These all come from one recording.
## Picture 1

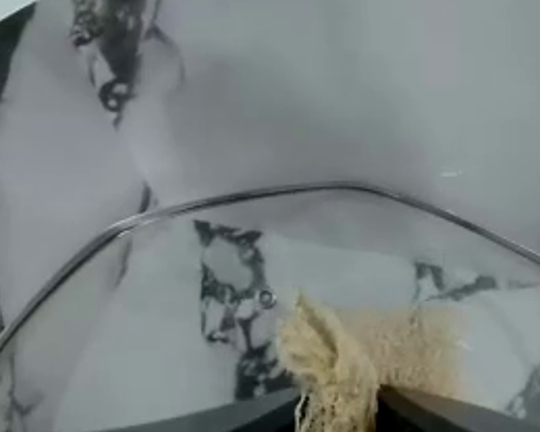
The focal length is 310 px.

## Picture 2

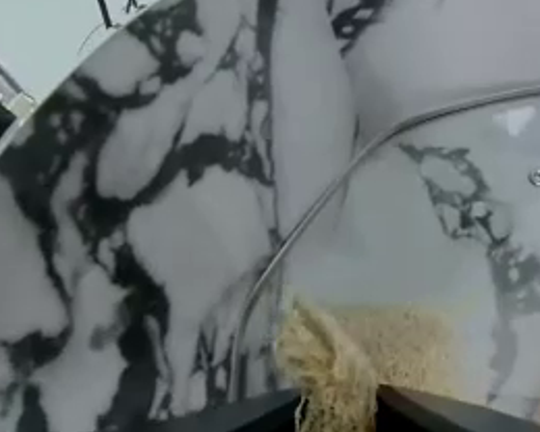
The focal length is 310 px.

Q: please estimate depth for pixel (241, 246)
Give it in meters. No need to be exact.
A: 0.13 meters.
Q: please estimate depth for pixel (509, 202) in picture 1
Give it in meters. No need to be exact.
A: 0.12 meters.
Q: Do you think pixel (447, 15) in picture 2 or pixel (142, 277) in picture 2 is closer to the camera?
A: Pixel (142, 277) in picture 2.
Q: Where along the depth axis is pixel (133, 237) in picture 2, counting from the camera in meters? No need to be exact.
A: 0.09 meters.
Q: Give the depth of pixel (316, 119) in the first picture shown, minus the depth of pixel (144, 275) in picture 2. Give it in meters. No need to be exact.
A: 0.04 meters.
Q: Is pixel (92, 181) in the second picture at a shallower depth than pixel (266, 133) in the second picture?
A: Yes.
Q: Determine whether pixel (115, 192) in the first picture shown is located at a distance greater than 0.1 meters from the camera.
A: Yes.
